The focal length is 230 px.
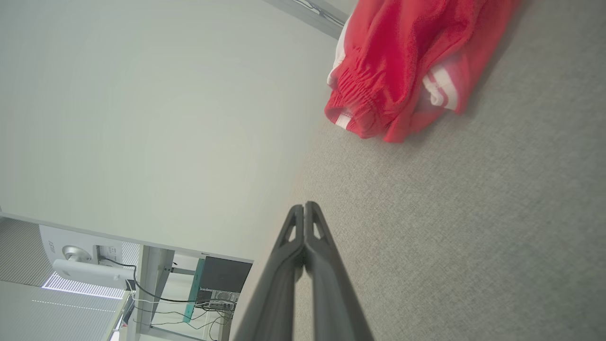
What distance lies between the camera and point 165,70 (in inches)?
24.81

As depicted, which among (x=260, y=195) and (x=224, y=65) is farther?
(x=260, y=195)

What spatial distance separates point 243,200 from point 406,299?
758 millimetres

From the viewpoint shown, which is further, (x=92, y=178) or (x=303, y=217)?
(x=92, y=178)

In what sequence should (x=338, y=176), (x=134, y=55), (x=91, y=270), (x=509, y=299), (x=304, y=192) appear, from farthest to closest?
1. (x=91, y=270)
2. (x=134, y=55)
3. (x=304, y=192)
4. (x=338, y=176)
5. (x=509, y=299)

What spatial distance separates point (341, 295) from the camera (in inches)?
2.35

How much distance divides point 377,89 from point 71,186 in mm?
964

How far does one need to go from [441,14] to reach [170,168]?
805 mm

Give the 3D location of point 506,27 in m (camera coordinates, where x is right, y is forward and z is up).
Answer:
(0.131, 0.142, 0.091)

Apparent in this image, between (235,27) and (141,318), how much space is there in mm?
1283

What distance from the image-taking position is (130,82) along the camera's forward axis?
0.623 m

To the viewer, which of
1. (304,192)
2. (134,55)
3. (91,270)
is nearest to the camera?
(304,192)

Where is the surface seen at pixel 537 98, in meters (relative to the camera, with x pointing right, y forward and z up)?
(0.130, 0.122, 0.039)

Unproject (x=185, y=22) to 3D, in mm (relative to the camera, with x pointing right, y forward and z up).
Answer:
(-300, 588, 379)

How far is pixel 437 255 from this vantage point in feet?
0.500

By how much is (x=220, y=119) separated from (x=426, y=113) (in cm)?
65.4

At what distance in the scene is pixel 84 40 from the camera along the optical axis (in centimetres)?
55.5

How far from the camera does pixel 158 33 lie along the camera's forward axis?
23.12 inches

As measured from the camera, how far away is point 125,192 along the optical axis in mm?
755

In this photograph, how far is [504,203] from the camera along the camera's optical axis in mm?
126

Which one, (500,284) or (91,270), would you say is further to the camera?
(91,270)

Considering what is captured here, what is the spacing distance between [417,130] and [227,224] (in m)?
0.846

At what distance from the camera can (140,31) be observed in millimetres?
577
